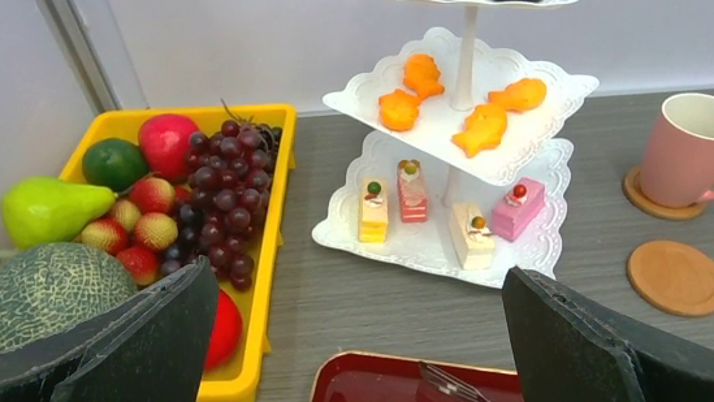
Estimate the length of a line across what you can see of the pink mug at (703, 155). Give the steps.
Actual size ≈ 11.3 cm
Endpoints: (690, 94), (713, 200)
Size in pixels = √((713 − 690)² + (200 − 94)²) = 108 px
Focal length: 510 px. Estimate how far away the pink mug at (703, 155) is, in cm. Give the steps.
Depth = focal length × actual size / size in pixels = 510 × 11.3 / 108 = 53.4 cm
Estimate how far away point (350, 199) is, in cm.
56.8
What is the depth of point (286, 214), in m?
0.58
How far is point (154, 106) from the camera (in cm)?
71.5
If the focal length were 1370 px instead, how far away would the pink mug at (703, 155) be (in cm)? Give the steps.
Depth = focal length × actual size / size in pixels = 1370 × 11.3 / 108 = 143.3 cm
